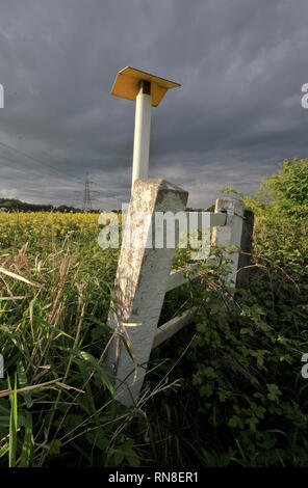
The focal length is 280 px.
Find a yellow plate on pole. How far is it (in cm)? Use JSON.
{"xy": [132, 84], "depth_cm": 227.1}
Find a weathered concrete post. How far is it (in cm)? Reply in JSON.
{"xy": [140, 286], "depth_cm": 121.9}
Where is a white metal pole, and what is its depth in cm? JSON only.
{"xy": [142, 133], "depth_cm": 219.7}
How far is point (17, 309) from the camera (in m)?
1.329
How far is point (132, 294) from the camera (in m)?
1.222
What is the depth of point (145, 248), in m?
1.178
